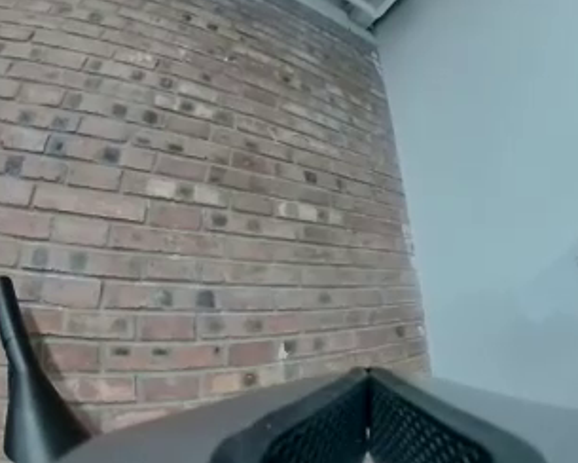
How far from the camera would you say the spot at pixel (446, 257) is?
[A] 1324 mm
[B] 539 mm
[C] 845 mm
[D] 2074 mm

C

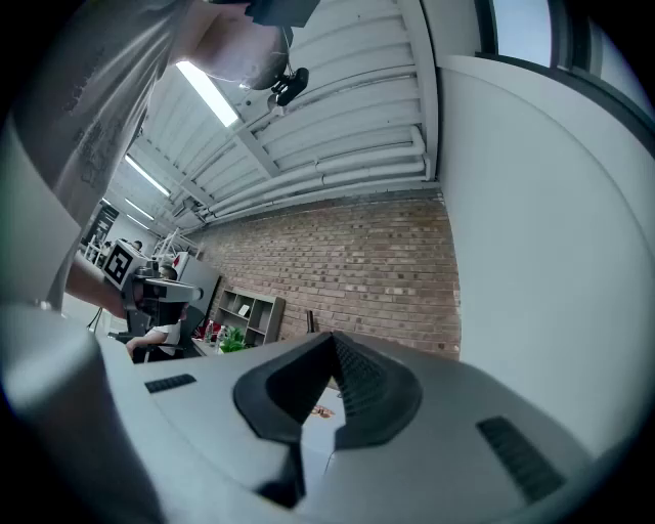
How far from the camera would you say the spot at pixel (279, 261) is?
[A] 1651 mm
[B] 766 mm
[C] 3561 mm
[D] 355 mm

A

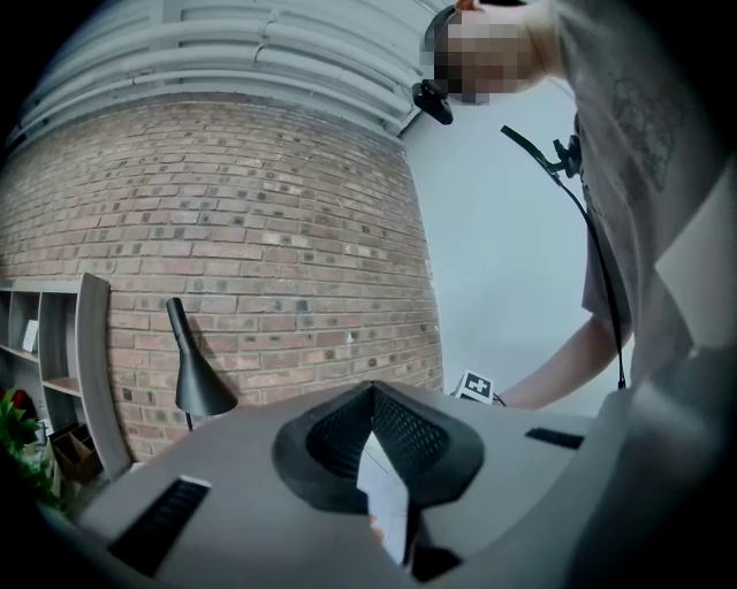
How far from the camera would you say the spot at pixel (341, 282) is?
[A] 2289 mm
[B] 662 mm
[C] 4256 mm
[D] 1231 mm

B

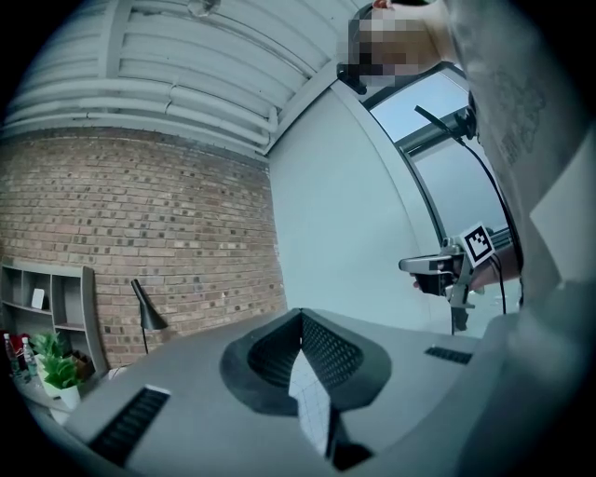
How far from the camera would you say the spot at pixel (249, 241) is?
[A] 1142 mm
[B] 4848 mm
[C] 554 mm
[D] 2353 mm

A

